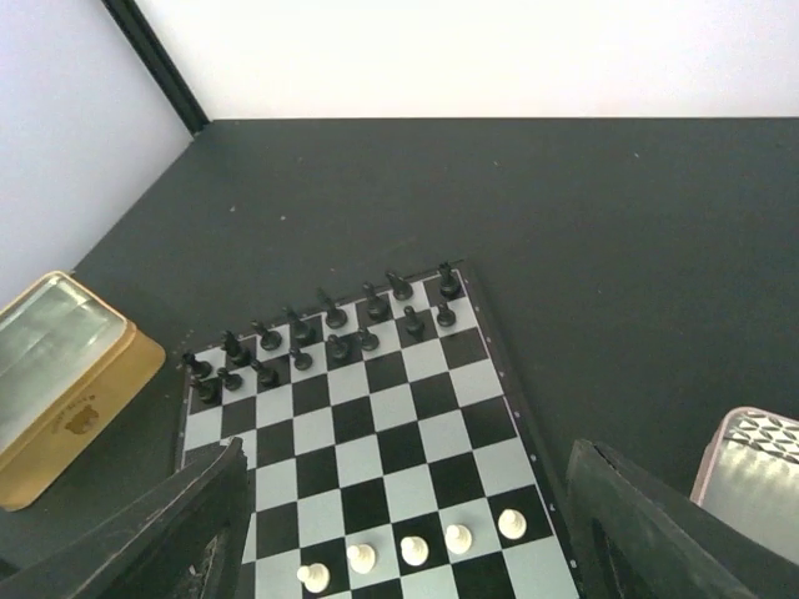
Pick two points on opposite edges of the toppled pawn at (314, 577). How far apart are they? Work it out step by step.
Real span ≈ 2.0 cm
Edges: (297, 577), (330, 577)
Apparent span = 330 - 297 = 33 px
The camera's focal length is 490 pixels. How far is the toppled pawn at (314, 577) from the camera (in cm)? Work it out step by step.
Distance = focal length * real span / apparent span = 490 * 2.0 / 33 = 29.7 cm
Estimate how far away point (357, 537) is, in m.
0.311
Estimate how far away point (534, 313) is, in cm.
39.6
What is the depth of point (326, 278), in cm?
48.8
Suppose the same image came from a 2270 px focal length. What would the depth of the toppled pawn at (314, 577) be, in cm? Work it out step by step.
Distance = focal length * real span / apparent span = 2270 * 2.0 / 33 = 137.6 cm
